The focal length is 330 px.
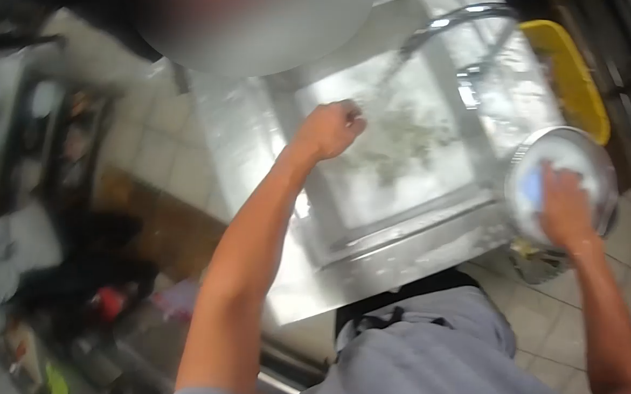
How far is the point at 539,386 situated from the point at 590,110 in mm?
854

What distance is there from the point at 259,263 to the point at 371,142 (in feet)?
1.837

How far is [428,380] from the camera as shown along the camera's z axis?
0.292 m

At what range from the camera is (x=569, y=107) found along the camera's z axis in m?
0.775

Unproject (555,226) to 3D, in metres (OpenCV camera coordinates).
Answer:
(0.337, 0.037, 0.379)

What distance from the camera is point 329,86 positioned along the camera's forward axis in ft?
2.775

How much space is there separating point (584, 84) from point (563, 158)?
1.712 ft

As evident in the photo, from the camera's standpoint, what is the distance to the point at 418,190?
0.806 meters

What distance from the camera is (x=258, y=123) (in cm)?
63.7

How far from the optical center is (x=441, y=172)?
794 mm

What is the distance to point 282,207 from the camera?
0.409 meters

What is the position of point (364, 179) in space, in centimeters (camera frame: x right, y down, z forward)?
(12.7, -4.6, 85.7)

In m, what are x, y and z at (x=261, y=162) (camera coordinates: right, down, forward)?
(-0.107, -0.069, 0.657)

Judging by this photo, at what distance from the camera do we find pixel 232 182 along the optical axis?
2.170 ft

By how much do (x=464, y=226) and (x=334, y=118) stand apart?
29.8cm

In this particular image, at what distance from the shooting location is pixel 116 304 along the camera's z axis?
152.6 cm

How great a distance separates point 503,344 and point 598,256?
0.220 meters

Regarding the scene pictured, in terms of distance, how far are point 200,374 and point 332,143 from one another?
13.77 inches
